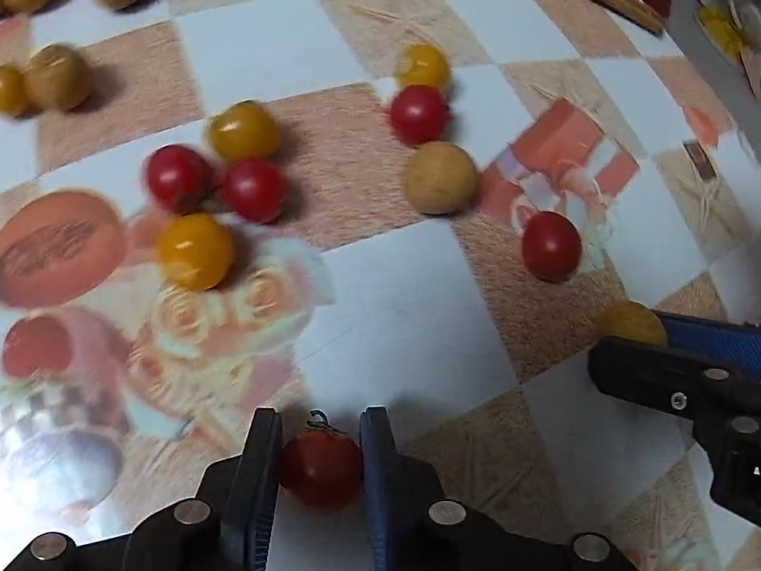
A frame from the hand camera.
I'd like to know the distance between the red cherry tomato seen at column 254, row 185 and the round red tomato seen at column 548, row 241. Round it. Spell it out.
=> Ten centimetres
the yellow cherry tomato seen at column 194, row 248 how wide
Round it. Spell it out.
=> Two centimetres
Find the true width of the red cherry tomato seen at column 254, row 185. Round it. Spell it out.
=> Two centimetres
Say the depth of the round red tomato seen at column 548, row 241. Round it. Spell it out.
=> Fourteen centimetres
